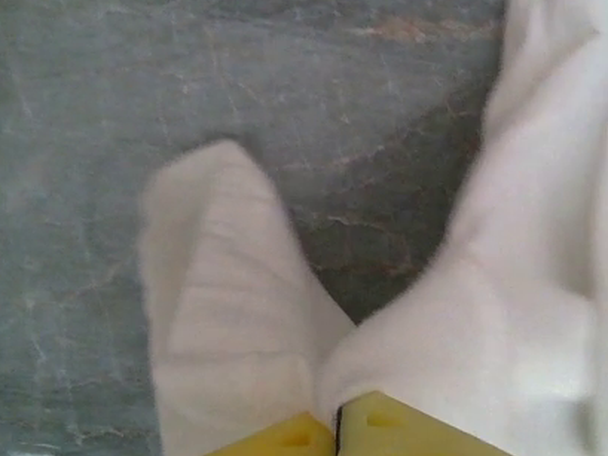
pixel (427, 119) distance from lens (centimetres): 24.8
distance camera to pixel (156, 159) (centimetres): 23.5
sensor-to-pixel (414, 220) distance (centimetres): 25.2
